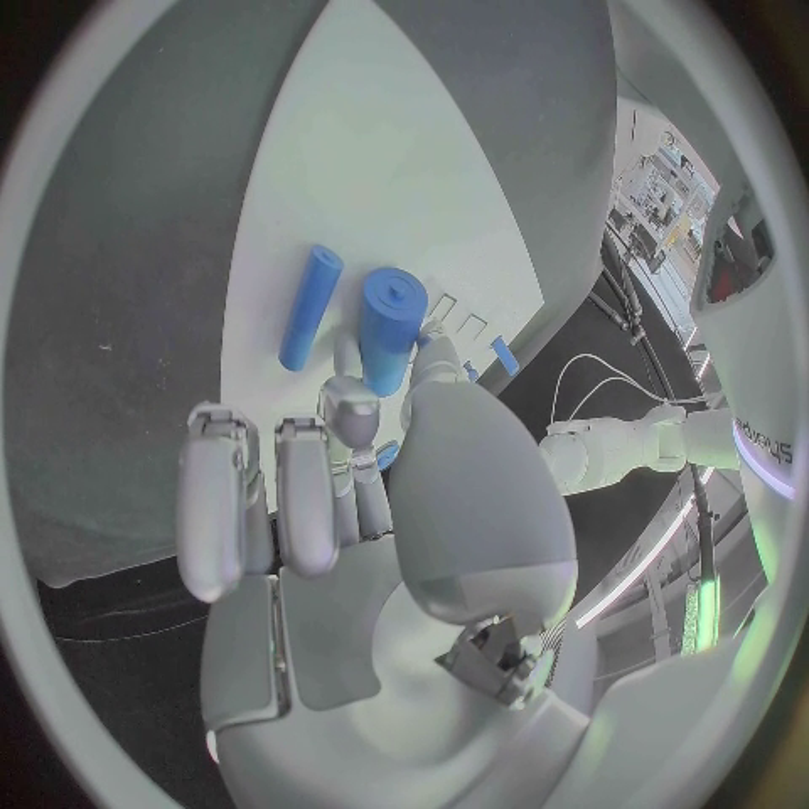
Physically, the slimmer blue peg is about 0.050 metres in length.
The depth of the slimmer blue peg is 0.088 metres.
